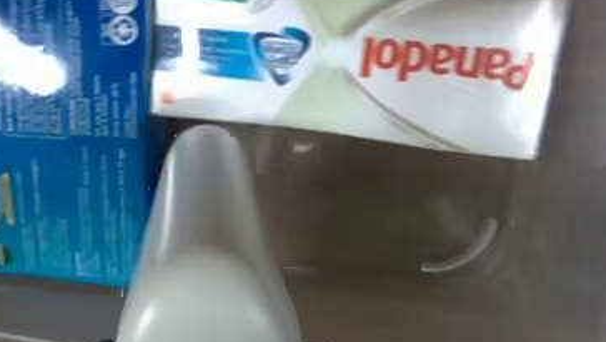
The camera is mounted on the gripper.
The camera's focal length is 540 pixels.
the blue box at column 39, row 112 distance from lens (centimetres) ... 17.1
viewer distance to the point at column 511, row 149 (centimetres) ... 16.7
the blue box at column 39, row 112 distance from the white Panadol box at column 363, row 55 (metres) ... 0.107
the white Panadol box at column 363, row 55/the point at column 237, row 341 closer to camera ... point at column 237, row 341
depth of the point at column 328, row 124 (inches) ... 6.6
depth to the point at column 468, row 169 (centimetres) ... 20.3
